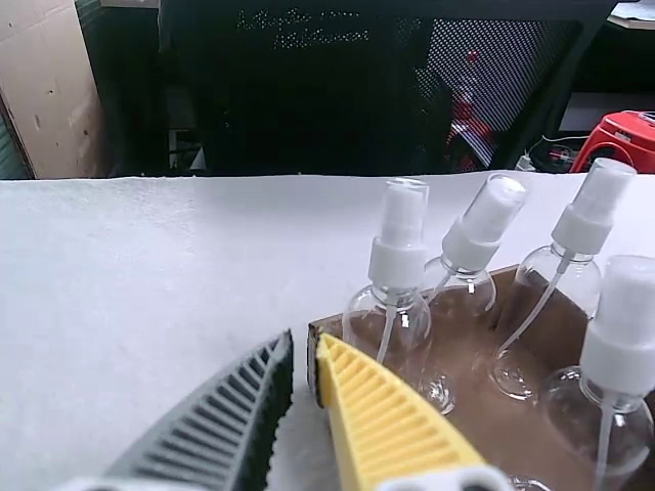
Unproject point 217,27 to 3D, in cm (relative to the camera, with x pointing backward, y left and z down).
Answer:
(-48.6, 11.7, -23.0)

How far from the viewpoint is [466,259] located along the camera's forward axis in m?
0.206

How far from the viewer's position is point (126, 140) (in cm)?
151.2

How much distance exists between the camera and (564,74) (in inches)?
20.73

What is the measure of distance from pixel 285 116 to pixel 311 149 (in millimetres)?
61

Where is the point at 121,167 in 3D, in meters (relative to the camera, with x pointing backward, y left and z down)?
(-1.488, 0.667, -0.255)

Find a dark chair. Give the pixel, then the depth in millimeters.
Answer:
(338,92), 550 millimeters

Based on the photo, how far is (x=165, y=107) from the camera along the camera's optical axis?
1818mm

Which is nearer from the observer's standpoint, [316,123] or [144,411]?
[144,411]

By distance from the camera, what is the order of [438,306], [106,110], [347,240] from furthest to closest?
[106,110] → [347,240] → [438,306]

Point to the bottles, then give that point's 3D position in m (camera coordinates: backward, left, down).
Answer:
(398, 292), at (-0.200, -0.030, 0.020)

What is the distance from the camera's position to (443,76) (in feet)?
1.764

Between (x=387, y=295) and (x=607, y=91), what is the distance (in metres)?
2.337

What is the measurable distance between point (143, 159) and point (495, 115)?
4.542 ft

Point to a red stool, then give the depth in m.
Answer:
(624, 138), 1.530 m

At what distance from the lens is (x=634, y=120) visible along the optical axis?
1591 millimetres

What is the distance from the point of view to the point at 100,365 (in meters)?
0.303

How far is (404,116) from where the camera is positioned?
57.9cm

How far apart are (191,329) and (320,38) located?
13.32 inches

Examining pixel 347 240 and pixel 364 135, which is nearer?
pixel 347 240
